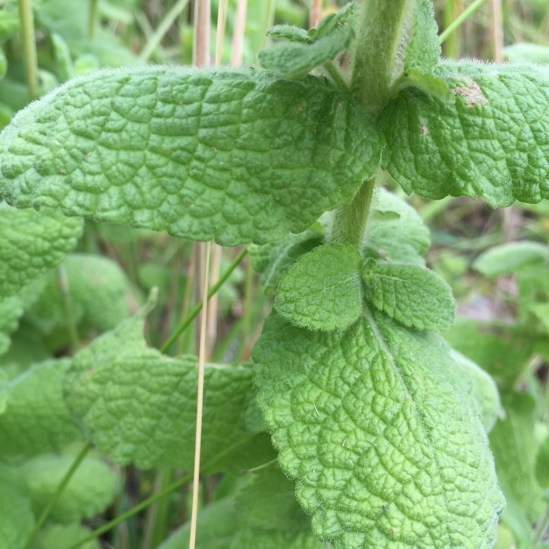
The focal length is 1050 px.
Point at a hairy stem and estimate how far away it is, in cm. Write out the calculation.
Pixel: (353, 217)
Opposite edges: (342, 243), (372, 178)
Size in the image = √((372 − 342)² + (243 − 178)²) = 72 px
True size ≈ 1.0 cm
Distance from the camera = focal length × true size ÷ size in the image = 1050 × 1.0 ÷ 72 = 14.6 cm
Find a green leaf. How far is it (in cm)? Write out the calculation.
Pixel: (161, 404)
Opposite edges: (68, 371), (270, 449)
Size in the image = √((270 − 68)² + (449 − 371)²) = 217 px
True size ≈ 3.5 cm
Distance from the camera = focal length × true size ÷ size in the image = 1050 × 3.5 ÷ 217 = 16.9 cm
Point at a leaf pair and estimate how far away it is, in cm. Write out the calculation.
Pixel: (359, 283)
Opposite edges: (280, 285), (453, 298)
Size in the image = √((453 − 280)² + (298 − 285)²) = 173 px
True size ≈ 2.4 cm
Distance from the camera = focal length × true size ÷ size in the image = 1050 × 2.4 ÷ 173 = 14.6 cm
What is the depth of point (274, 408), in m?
0.14
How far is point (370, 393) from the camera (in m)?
0.14
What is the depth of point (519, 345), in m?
0.23
